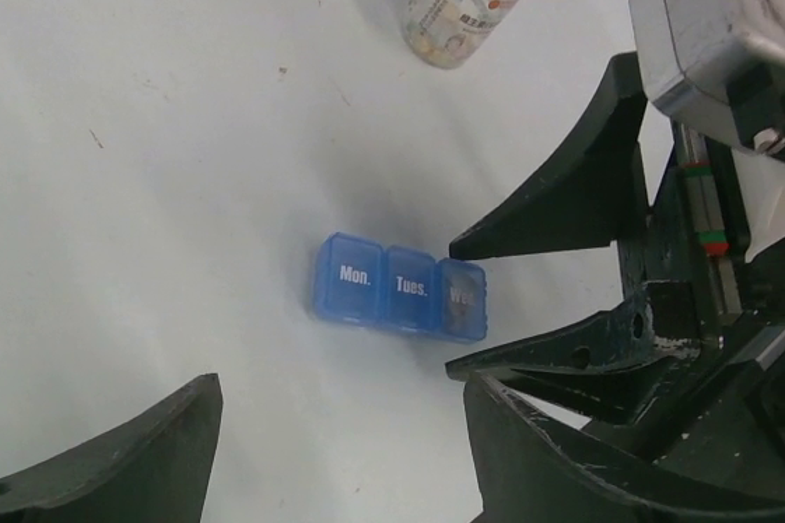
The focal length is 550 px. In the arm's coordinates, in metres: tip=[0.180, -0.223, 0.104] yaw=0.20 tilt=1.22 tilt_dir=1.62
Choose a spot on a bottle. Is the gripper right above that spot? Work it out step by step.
Bottle: pixel (456, 7)
Going straight down, the gripper lands at: (260, 413)
Gap right in the picture: about 0.089 m
Gap up in the picture: about 0.217 m
Picture right, in the arm's axes = (cos(yaw), sin(yaw)) = (cos(0.20), sin(0.20)) = (0.980, 0.199)
Picture up, in the arm's axes = (-sin(yaw), cos(yaw)) = (-0.199, 0.980)
Move = gap right * picture right + gap up * picture up = 0.089 * (0.980, 0.199) + 0.217 * (-0.199, 0.980) = (0.044, 0.230) m
Goal = tip + move = (0.180, -0.223) + (0.044, 0.230) = (0.224, 0.007) m
Length of the move = sqrt(0.044^2 + 0.230^2) = 0.234 m
Lined up (within 0.02 m)? 0.234 >= 0.02, so no
